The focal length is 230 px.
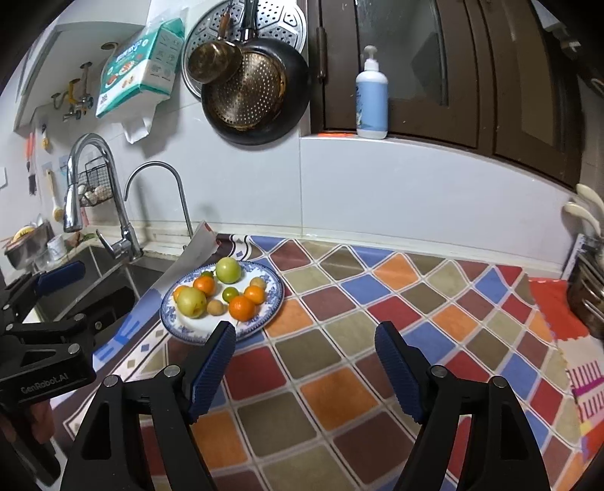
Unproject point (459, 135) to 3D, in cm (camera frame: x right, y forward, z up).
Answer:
(32.3, 35.6, 25.9)

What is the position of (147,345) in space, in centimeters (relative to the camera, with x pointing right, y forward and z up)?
(-24.6, 28.3, -13.4)

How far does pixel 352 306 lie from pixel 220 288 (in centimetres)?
23.6

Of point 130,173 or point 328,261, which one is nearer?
point 328,261

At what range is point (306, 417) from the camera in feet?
0.690

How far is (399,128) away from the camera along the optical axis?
0.390m

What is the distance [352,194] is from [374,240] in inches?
4.10

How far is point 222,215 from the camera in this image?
0.526 metres

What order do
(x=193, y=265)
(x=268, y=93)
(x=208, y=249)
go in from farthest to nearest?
1. (x=208, y=249)
2. (x=193, y=265)
3. (x=268, y=93)

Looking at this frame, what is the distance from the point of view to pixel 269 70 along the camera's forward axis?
29.4 centimetres

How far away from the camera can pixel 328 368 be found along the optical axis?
0.267m

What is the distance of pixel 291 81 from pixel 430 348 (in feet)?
1.543

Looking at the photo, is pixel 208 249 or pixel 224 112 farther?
pixel 208 249

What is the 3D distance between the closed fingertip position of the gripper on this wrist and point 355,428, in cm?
16.5

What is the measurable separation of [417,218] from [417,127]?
193mm

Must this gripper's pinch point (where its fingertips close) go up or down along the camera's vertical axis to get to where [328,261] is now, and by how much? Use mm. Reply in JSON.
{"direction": "up", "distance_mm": 32}

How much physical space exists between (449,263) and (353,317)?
0.760 ft

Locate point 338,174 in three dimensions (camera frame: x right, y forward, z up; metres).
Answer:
(0.061, 0.412, 0.159)

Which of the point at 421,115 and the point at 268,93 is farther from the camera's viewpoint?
the point at 421,115

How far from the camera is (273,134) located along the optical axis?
385mm

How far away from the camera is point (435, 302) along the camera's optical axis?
35.9 cm

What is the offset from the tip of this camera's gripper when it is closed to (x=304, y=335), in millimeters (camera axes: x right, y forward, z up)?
(-3, 187, -71)

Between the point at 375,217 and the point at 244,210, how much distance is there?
0.283 metres

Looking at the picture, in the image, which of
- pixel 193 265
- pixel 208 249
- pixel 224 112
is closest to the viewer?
pixel 224 112

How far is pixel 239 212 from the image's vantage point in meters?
0.509

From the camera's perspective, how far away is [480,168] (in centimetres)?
32.2

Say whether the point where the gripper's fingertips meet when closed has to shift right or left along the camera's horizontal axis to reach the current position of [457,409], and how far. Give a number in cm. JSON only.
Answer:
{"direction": "right", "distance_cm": 4.7}
